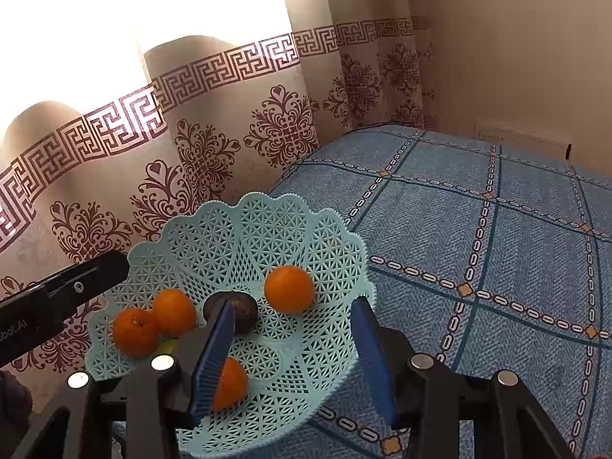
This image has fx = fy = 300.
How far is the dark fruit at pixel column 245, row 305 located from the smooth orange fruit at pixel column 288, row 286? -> about 3.9 cm
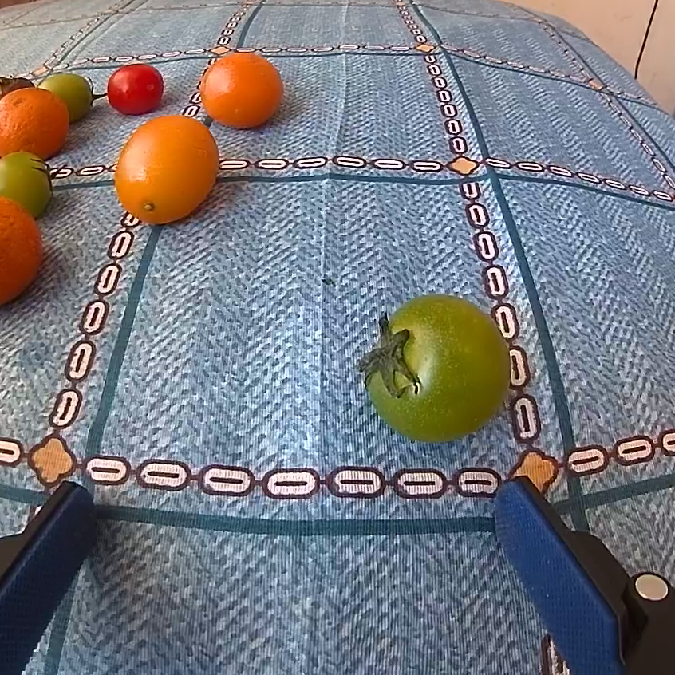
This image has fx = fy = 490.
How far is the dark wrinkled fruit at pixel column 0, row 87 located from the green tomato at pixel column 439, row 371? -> about 26.8 cm
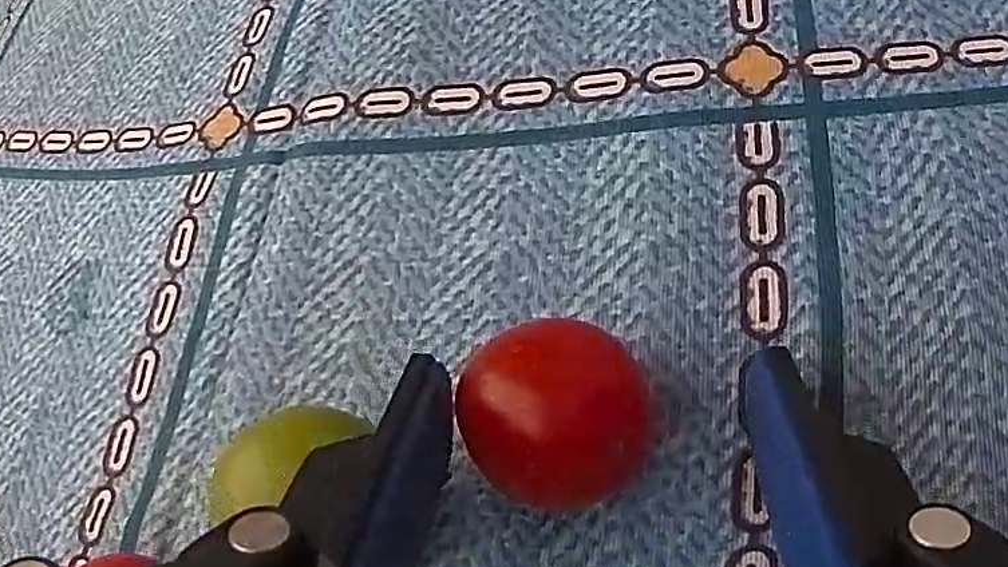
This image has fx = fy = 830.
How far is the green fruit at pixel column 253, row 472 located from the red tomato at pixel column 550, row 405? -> about 4.8 cm
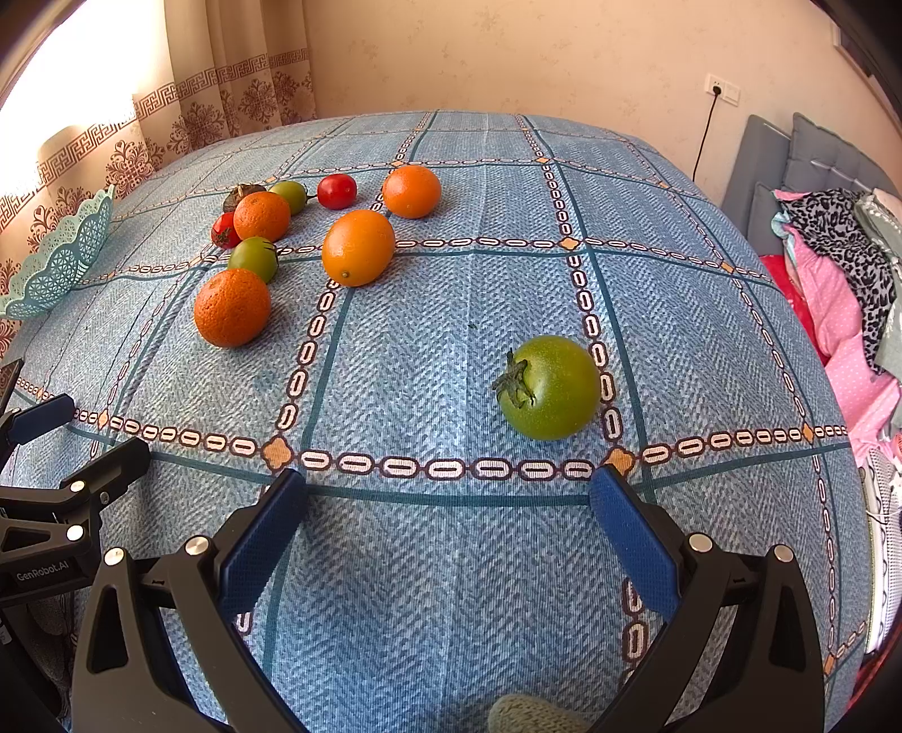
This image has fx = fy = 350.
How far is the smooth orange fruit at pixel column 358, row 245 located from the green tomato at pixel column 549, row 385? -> about 10.8 cm
